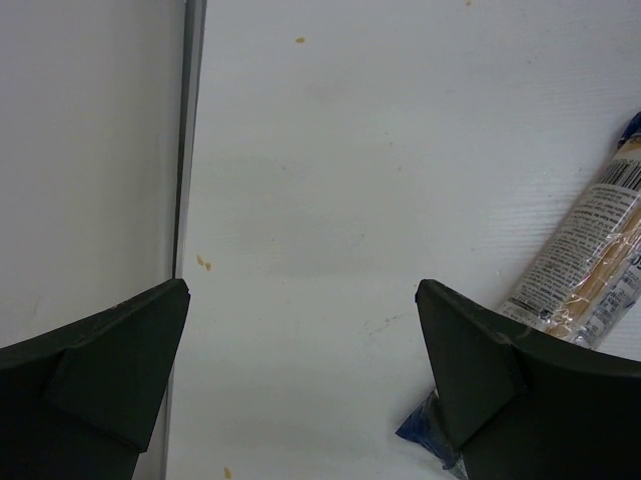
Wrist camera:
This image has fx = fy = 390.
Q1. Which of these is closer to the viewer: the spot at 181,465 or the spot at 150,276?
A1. The spot at 181,465

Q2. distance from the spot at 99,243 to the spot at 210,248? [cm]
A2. Around 9.9 cm

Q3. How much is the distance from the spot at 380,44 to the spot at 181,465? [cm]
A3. Around 41.4 cm

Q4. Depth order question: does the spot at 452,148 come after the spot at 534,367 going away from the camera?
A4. Yes

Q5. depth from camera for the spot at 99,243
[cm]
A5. Around 35.4 cm

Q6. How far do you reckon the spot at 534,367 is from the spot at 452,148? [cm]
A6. Around 26.6 cm

